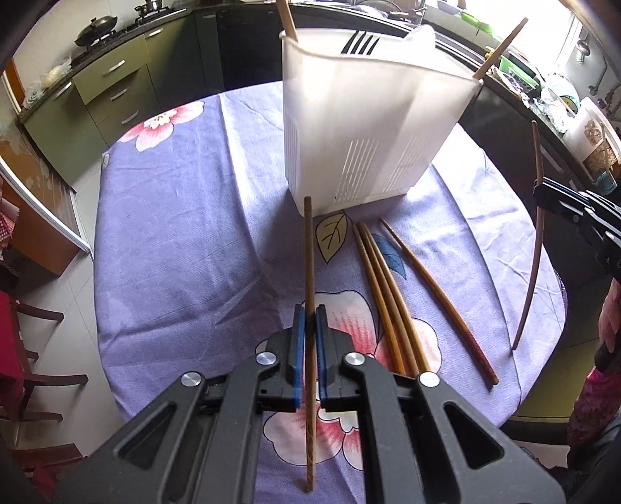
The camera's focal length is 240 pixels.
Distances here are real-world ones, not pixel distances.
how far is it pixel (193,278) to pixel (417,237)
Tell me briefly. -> Estimated: 8.7 inches.
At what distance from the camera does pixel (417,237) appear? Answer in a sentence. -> The camera is 9.0 inches from pixel (417,237).
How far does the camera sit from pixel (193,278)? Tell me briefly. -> Looks like 7.6 inches.
